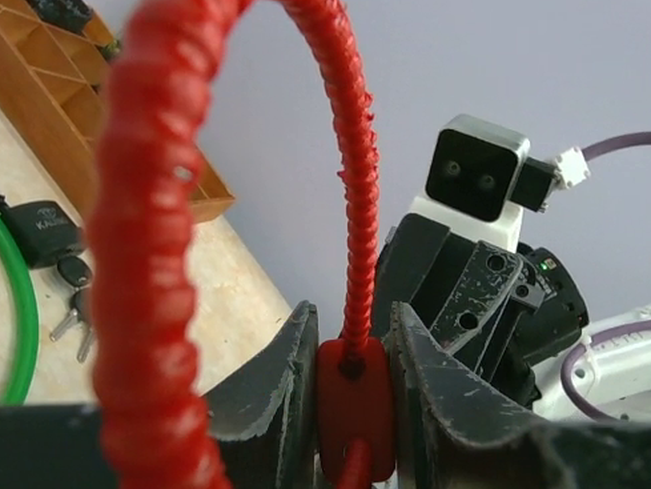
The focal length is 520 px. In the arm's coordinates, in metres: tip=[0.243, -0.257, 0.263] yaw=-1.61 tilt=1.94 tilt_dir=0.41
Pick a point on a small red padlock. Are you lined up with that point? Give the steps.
Small red padlock: pixel (354, 404)
Spot straight below the gripper: below the image
Error right in the image: about 0.003 m
Error up in the image: about -0.038 m, ignoring height (the point only appears above the landing spot because of the viewpoint)
Image right, in the arm's axes = (cos(yaw), sin(yaw)) = (cos(-1.61), sin(-1.61)) = (-0.039, -0.999)
Image up, in the arm's axes = (-sin(yaw), cos(yaw)) = (0.999, -0.039)
Move = error right * image right + error up * image up = 0.003 * (-0.039, -0.999) + (-0.038) * (0.999, -0.039) = (-0.038, -0.002) m
New position = tip + move = (0.243, -0.257) + (-0.038, -0.002) = (0.205, -0.259) m
Distance to move = sqrt((-0.038)^2 + (-0.002)^2) = 0.038 m
Lined up (within 0.02 m)? 0.038 >= 0.02, so no
